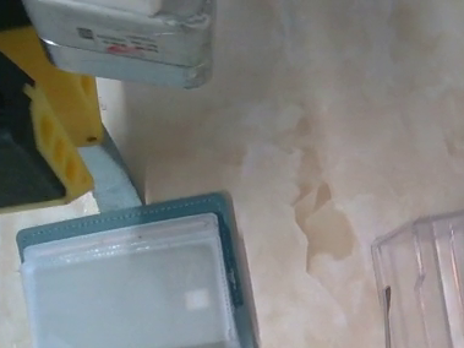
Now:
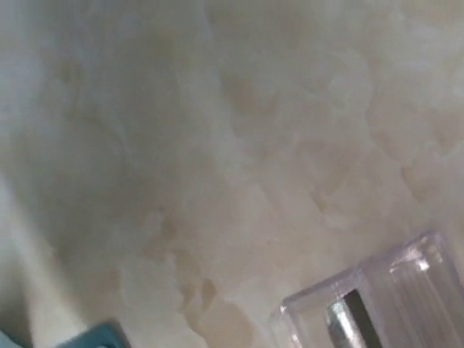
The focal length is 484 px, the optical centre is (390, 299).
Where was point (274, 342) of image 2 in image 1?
[371, 260]
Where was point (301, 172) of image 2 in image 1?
[442, 113]
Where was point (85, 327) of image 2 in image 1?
[199, 191]
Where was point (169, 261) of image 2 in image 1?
[296, 155]
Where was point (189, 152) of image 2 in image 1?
[344, 62]
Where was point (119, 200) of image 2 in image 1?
[266, 85]
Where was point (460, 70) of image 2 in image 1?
out of view
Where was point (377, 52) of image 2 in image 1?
out of view
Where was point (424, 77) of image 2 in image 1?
out of view
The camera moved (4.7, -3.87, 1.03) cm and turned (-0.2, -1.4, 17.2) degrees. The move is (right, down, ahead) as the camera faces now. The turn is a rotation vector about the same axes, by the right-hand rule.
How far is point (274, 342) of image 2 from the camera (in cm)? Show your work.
Same point in image 1: (371, 260)
Lens distortion: small
Corrected for the turn = (371, 260) rotated by (0.2, 1.4, -17.2) degrees = (372, 264)
Parallax in x = 372 - 274 = 98 px
Pixels from centre = 372 - 390 = -18 px
Depth = (focal length * move right - pixels from centre * move ahead) / parallax = (484 * 4.7 - (-18) * 1.03) / 98 = (2274.8 - (-18.54)) / 98 = 2293.34 / 98 = 23.4 cm
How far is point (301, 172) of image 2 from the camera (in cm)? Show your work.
Same point in image 1: (442, 113)
Lens distortion: small
Corrected for the turn = (442, 113) rotated by (0.2, 1.4, -17.2) degrees = (396, 102)
Parallax in x = 396 - 301 = 95 px
Pixels from centre = 396 - 390 = 6 px
Depth = (focal length * move right - pixels from centre * move ahead) / parallax = (484 * 4.7 - 6 * 1.03) / 95 = (2274.8 - 6.18) / 95 = 2268.62 / 95 = 23.9 cm
